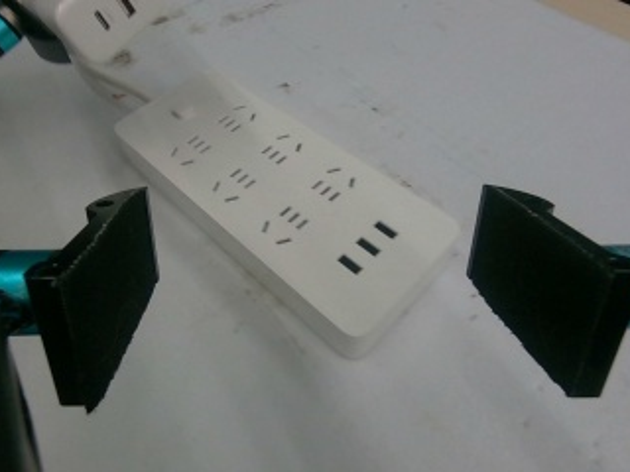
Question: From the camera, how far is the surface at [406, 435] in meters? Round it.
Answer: About 0.19 meters.

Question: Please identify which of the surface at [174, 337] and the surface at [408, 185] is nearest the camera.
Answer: The surface at [174, 337].

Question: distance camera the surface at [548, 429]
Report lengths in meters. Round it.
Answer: About 0.20 meters.

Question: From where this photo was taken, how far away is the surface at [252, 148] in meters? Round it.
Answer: About 0.26 meters.

